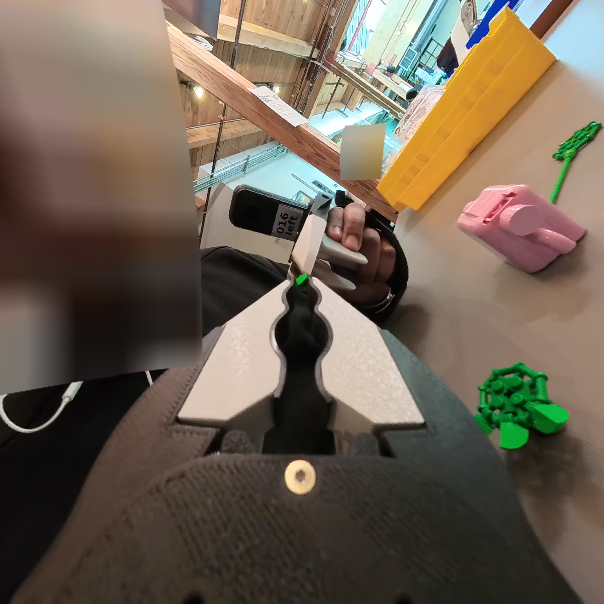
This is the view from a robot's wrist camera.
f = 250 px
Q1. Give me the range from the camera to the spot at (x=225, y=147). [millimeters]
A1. 4364

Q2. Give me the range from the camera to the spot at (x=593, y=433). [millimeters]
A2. 93

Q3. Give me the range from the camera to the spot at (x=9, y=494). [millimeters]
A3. 170

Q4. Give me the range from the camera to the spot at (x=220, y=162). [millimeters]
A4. 4395

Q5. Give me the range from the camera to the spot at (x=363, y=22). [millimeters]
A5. 4665

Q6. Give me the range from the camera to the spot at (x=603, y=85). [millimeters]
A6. 219

